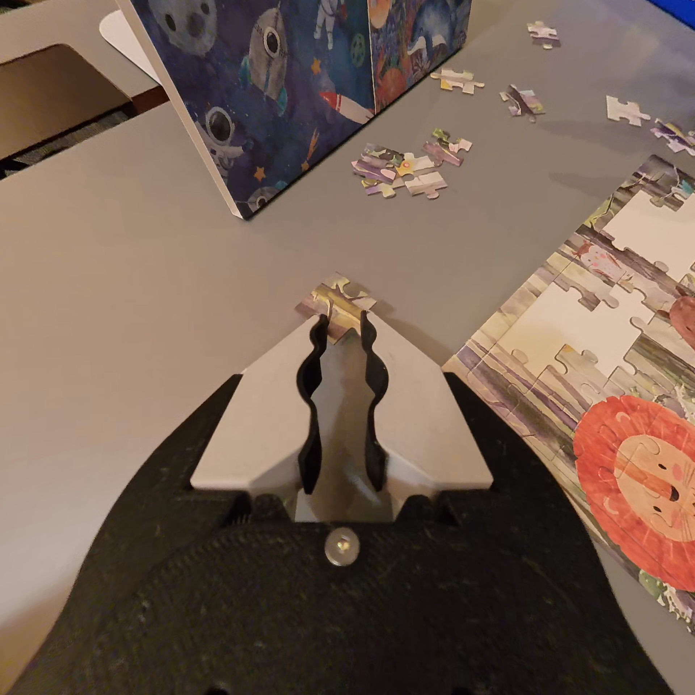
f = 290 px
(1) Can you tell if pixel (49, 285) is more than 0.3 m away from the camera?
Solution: no
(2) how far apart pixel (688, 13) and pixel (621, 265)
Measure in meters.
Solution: 0.399 m
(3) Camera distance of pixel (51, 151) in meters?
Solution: 0.216 m
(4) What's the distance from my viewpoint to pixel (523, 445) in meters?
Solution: 0.073 m
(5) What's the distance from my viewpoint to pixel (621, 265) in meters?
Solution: 0.211 m
